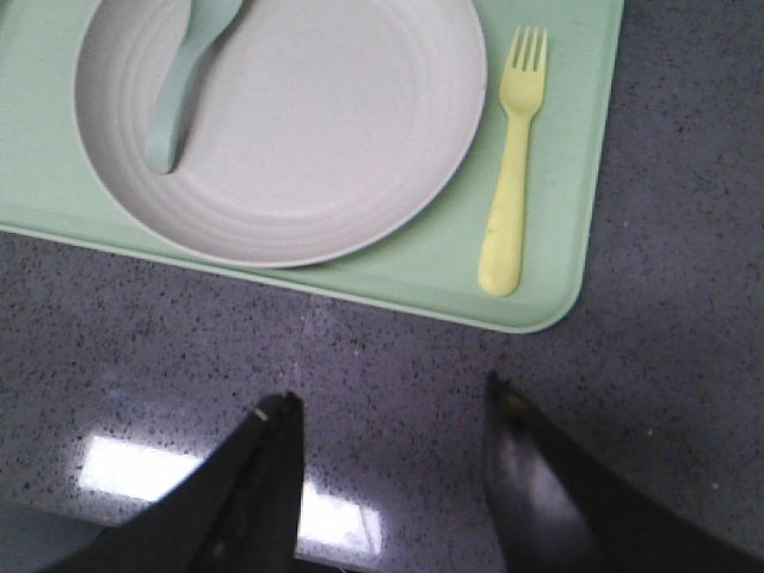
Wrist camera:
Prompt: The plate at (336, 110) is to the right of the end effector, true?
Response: no

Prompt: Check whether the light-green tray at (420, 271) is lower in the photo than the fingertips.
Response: no

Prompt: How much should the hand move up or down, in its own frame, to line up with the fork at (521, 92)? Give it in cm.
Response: 4.9 cm up

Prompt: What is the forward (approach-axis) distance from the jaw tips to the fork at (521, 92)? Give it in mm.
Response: 259 mm

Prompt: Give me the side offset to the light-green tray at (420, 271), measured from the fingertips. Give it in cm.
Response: 1.9 cm right

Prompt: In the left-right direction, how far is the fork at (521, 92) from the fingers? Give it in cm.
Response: 7.8 cm right

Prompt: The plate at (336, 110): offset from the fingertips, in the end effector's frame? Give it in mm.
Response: 30 mm left; 39 mm up; 259 mm forward

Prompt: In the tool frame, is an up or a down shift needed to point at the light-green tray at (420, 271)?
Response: down

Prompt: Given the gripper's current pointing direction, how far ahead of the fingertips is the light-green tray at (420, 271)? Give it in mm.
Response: 204 mm

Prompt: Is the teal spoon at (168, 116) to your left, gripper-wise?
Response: yes

